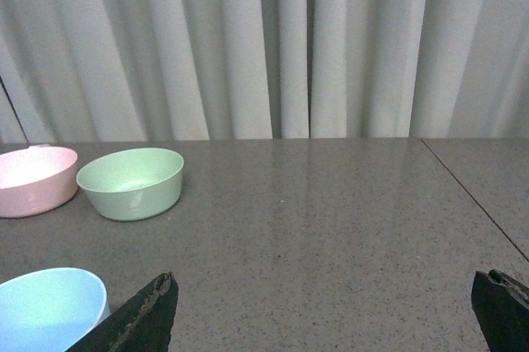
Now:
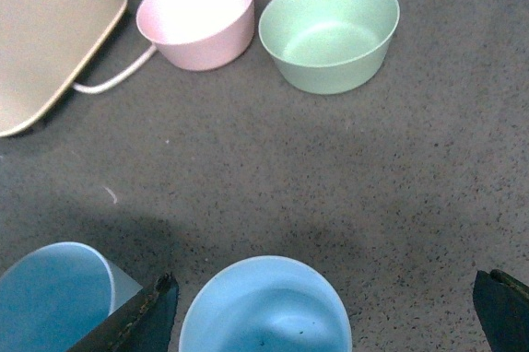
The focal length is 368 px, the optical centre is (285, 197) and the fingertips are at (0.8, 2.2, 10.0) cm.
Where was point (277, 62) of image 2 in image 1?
[90, 196]
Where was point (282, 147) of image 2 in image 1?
[90, 257]
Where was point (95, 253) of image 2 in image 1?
out of view
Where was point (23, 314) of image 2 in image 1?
out of view
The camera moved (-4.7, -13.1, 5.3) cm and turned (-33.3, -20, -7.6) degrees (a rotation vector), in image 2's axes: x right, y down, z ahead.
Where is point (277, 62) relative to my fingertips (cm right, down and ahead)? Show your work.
Match in image 1: (90, 196)
Lens distortion: small
With the camera's turn undone = (90, 196) rotated by (33.3, 20, 7.6) degrees = (231, -54)
Disparity in y = -54 − 62 = -116 px
Pixels from centre = -54 − 197 = -251 px
Depth = (focal length × move down − pixels from centre × move ahead) / disparity = (368 × (-13.1) − (-251) × 5.3) / (-116) = (-4820.8 − (-1330.3)) / (-116) = -3490.5 / (-116) = 30.1 cm
Right of the camera ≈ -0.6 cm
Down from the camera ≈ -11.2 cm
From the fingertips = (right, down, depth) − fingertips = (-0.6, -11.2, 30.1) − (0.8, 2.2, 10.0) = (-1.4, -13.4, 20.1) cm
If I closed now, would that point be between the fingertips? no
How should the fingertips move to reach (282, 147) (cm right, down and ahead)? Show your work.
Match in image 1: (90, 257)
Lens distortion: small
With the camera's turn undone = (90, 257) rotated by (33.3, 20, 7.6) degrees = (235, 19)
Disparity in y = 19 − 147 = -128 px
Pixels from centre = 19 − 197 = -178 px
Depth = (focal length × move down − pixels from centre × move ahead) / disparity = (368 × (-13.1) − (-178) × 5.3) / (-128) = (-4820.8 − (-943.4)) / (-128) = -3877.4 / (-128) = 30.3 cm
Right of the camera = (x − centre x) × depth / focal length = (282 − 285) × 30.3 / 368 = -0.2 cm
Down from the camera = (y − centre y) × depth / focal length = (147 − 197) × 30.3 / 368 = -4.1 cm
From the fingertips = (right, down, depth) − fingertips = (-0.2, -4.1, 30.3) − (0.8, 2.2, 10.0) = (-1.0, -6.3, 20.3) cm
If I closed now, would that point be between the fingertips? no
